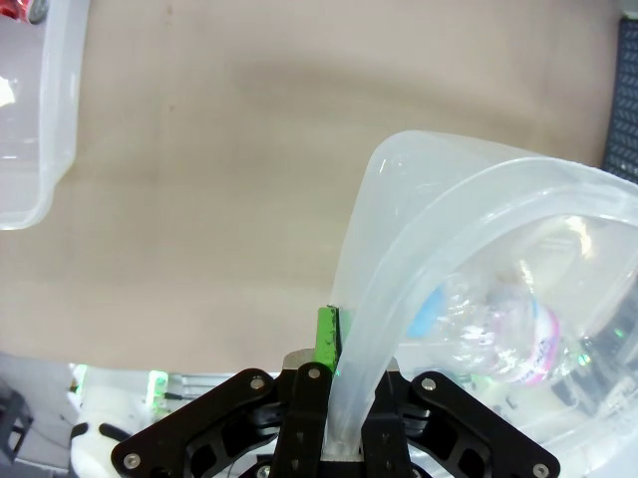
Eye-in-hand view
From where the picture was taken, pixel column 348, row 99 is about 32 cm away.
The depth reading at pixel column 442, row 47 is 30 cm.
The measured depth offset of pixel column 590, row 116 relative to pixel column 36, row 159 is 9 cm.
